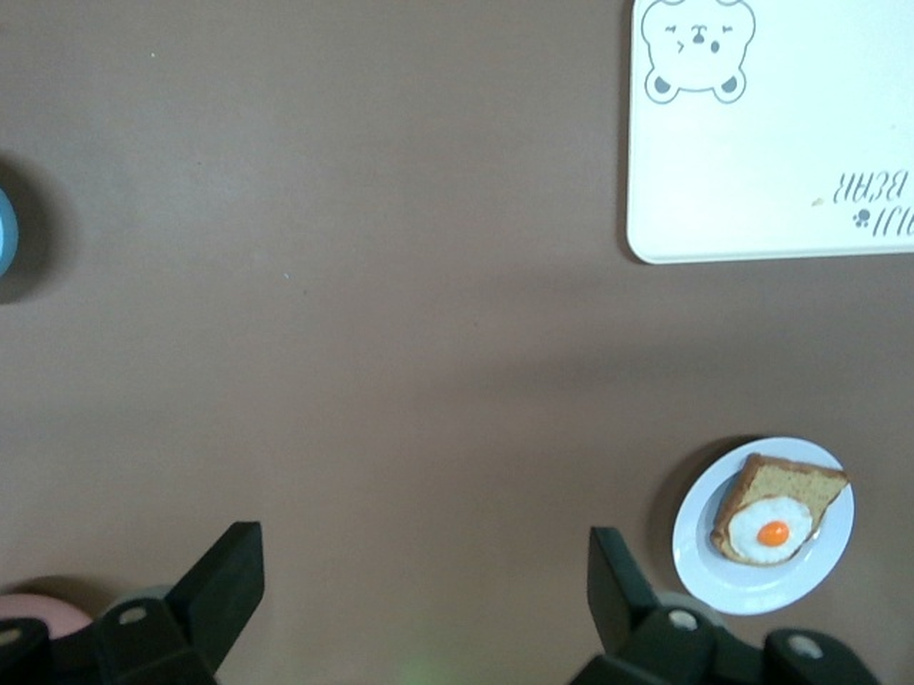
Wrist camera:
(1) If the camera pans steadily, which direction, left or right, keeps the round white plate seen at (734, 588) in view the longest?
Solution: Right
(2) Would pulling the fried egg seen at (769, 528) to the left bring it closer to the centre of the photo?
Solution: Yes
